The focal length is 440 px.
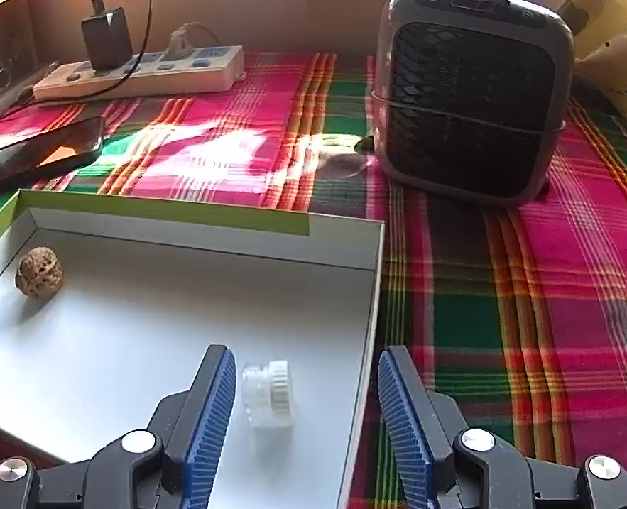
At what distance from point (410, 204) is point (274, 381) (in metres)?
0.160

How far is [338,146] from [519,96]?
0.150 meters

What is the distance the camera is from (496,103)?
0.219m

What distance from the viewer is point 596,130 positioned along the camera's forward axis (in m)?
0.367

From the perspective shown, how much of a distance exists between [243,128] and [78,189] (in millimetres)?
144

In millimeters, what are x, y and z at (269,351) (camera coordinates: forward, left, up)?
(201, 20, -45)

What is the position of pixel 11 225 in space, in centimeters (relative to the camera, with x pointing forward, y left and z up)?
(24.0, 20.0, 1.9)

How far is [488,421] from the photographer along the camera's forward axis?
0.568 feet

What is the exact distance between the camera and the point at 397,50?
22.6cm

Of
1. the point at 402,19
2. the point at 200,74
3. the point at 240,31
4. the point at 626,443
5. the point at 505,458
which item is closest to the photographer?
the point at 505,458

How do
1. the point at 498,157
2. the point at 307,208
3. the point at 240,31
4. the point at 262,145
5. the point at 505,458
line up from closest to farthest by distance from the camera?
the point at 505,458 < the point at 498,157 < the point at 307,208 < the point at 262,145 < the point at 240,31

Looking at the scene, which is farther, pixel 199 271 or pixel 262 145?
pixel 262 145

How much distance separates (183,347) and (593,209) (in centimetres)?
29.1

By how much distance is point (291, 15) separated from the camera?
1.596 ft

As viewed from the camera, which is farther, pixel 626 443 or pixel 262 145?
pixel 262 145

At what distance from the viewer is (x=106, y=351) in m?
0.199

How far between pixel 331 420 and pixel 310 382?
2.1 centimetres

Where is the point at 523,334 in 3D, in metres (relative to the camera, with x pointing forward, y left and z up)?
(0.205, -0.108, -0.041)

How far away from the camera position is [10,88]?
50.0 cm

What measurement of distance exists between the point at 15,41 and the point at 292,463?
67.7 centimetres

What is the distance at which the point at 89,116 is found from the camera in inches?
15.77

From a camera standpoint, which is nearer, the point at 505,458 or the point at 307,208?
the point at 505,458

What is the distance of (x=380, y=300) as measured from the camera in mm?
224
